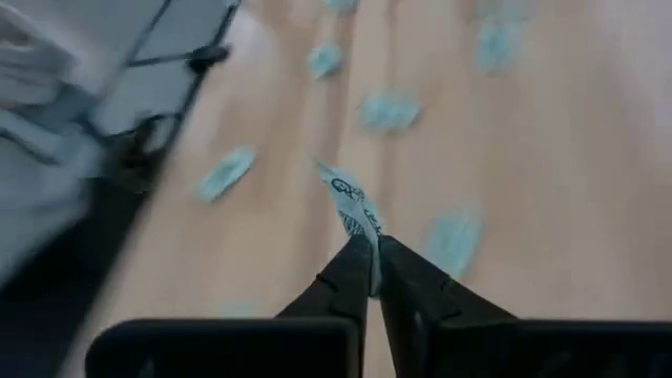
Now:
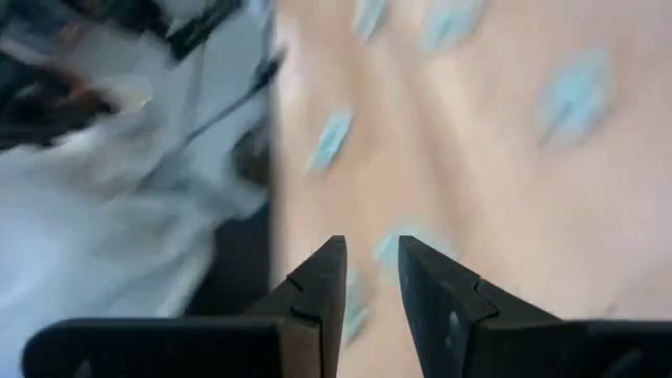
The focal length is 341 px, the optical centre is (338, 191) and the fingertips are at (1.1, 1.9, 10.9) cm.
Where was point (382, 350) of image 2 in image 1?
out of view
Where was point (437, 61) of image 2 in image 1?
[361, 138]
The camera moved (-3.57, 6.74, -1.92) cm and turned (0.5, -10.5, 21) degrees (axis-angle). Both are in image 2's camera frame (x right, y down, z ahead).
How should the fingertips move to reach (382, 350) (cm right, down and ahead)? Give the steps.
Same point in image 1: out of view, so can't triangulate
Estimated depth ≈ 24.1 cm
Right of the camera = (x - centre x) × depth / focal length = (382 - 338) × 24.1 / 341 = 3.1 cm
Down from the camera = (y - centre y) × depth / focal length = (350 - 191) × 24.1 / 341 = 11.2 cm
From the fingertips = (right, down, depth) - fingertips = (3.1, 11.2, 24.1) - (1.1, 1.9, 10.9) = (2.0, 9.3, 13.2) cm
Would the fingertips close on that exact spot? no
